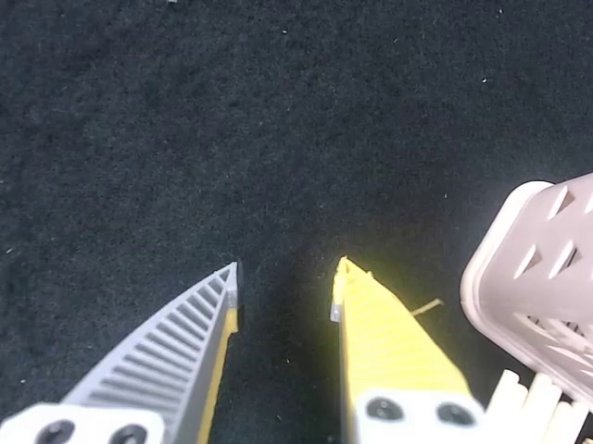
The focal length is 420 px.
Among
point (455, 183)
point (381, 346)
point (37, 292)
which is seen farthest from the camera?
point (455, 183)

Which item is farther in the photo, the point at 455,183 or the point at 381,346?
the point at 455,183

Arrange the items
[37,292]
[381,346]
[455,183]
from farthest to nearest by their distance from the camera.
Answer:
[455,183], [37,292], [381,346]

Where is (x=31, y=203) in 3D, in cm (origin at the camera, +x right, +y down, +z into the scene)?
(-9.4, -0.5, 15.5)

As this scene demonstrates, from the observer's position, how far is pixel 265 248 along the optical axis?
6.45 inches

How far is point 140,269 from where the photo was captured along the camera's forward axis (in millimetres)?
157

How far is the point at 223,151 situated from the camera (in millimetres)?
168

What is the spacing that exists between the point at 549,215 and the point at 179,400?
0.14 m

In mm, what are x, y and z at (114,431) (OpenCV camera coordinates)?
(-25, 32, 62)

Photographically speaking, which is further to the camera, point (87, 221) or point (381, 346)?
point (87, 221)

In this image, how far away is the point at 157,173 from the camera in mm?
163

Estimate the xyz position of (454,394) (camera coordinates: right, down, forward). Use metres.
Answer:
(0.032, 0.034, 0.081)

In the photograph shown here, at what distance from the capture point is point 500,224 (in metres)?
0.17

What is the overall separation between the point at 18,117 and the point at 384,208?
146mm

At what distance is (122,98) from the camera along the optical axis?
0.17 metres

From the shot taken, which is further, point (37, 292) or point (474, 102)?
point (474, 102)

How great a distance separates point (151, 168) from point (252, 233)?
46 millimetres

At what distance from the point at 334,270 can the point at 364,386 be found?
82 mm

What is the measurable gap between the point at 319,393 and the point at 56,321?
3.87 inches

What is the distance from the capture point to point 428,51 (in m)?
0.19

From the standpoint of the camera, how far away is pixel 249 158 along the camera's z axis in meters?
0.17

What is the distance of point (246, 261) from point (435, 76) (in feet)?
0.38

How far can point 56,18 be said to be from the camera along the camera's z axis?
0.17 meters
